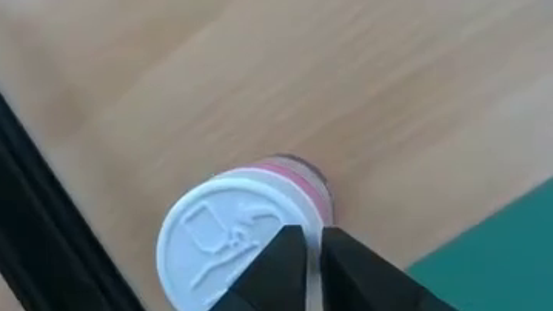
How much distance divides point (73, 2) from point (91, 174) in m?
0.075

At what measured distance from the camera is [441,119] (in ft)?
0.633

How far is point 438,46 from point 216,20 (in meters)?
0.088

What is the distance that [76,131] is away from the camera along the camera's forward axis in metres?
0.217

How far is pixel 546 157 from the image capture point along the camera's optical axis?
0.189 meters

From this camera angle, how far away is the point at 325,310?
0.307ft

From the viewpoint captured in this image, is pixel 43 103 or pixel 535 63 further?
pixel 43 103

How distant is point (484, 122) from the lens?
0.626ft

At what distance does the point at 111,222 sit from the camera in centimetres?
21.6

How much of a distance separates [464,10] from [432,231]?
0.086 metres

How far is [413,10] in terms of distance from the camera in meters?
0.192

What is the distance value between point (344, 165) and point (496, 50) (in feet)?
0.235

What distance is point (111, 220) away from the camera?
0.216 m

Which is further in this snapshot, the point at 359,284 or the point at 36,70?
the point at 36,70

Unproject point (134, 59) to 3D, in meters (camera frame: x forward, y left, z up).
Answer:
(0.211, 0.060, 0.041)

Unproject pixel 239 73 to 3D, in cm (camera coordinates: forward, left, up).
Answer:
(20.4, 1.5, 3.4)
